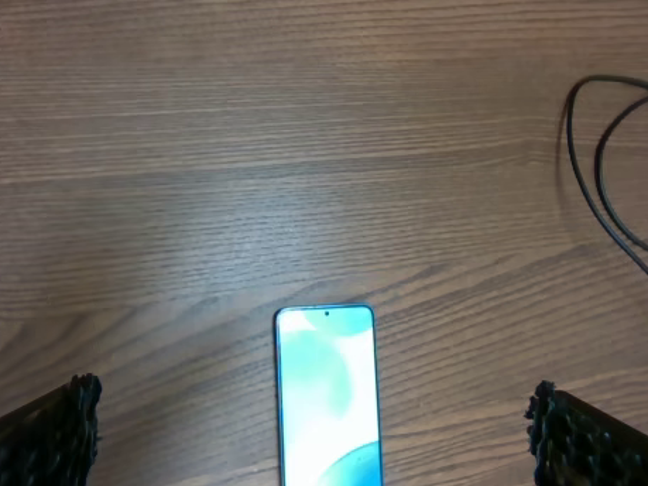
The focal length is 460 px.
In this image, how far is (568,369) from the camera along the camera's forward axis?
16.05 inches

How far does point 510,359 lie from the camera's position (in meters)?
0.391

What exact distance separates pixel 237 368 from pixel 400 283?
14.1cm

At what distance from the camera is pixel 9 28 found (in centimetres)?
30.3

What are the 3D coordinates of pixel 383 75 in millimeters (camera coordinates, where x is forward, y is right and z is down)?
(386, 50, -140)

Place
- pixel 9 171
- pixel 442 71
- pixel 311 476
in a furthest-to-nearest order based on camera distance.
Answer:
1. pixel 442 71
2. pixel 311 476
3. pixel 9 171

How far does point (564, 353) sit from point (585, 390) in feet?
0.131

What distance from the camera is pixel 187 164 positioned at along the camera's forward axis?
12.91 inches

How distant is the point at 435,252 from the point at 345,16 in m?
0.210

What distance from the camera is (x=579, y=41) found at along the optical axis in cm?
46.0

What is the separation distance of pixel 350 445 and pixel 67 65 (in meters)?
0.333

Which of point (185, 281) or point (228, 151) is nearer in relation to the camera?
point (185, 281)

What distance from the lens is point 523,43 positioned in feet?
1.434

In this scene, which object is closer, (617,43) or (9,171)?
(9,171)

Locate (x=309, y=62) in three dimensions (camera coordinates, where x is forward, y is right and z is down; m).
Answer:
(0.367, -0.011, -0.144)

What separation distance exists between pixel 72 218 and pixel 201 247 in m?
0.085

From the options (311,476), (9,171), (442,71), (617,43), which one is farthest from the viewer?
(617,43)

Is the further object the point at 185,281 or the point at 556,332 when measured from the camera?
the point at 556,332

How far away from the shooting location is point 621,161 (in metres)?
0.458

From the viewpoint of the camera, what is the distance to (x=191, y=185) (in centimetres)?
32.7

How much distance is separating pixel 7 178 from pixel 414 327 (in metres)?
0.306

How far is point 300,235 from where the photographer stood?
0.347 m

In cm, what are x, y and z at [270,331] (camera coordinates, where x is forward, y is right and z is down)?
(33.2, -3.9, 6.4)
